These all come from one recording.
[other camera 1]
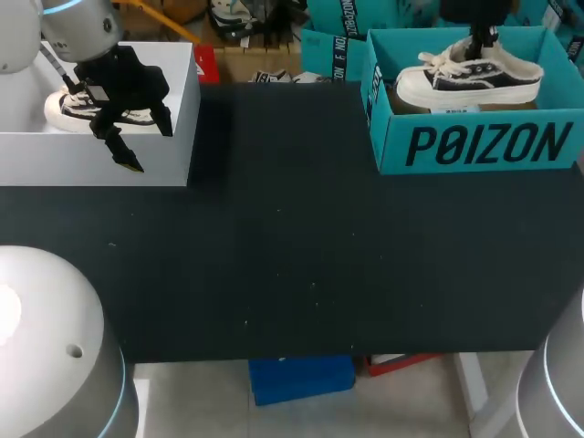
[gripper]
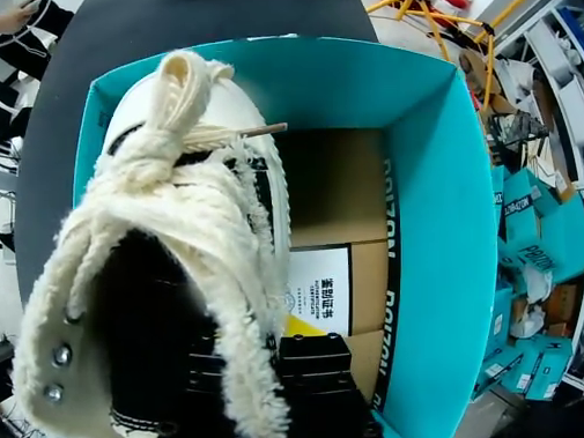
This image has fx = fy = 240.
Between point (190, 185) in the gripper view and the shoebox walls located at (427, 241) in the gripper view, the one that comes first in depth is point (190, 185) in the gripper view.
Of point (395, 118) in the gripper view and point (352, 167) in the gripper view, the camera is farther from point (352, 167) in the gripper view.
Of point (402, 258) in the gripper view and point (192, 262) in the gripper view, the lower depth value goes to point (192, 262) in the gripper view.
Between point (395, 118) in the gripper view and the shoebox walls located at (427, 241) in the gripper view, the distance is 0.14 m.
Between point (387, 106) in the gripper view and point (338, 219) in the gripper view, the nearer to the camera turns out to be point (387, 106) in the gripper view.
